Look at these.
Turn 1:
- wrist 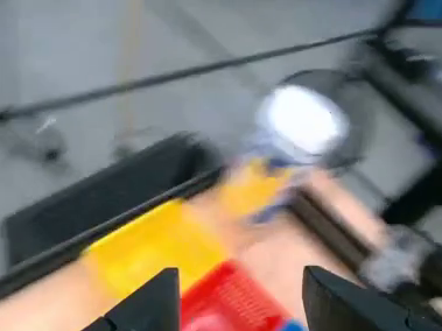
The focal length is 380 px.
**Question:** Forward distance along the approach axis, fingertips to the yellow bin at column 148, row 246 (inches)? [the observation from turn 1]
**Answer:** 15.3

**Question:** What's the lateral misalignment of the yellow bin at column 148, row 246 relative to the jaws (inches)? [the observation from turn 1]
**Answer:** left by 3.5

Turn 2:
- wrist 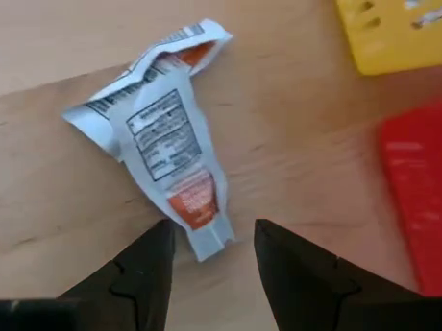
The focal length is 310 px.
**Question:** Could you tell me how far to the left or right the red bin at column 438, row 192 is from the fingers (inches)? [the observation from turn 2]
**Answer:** right by 3.2

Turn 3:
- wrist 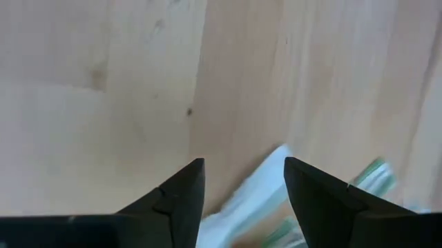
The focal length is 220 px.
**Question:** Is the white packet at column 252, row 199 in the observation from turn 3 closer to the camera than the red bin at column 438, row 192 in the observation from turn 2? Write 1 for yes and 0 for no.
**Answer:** 0

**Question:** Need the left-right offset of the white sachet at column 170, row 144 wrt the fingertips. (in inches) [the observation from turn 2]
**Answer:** left by 0.5

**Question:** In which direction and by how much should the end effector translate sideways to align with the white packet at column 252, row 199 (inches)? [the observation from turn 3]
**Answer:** right by 0.4

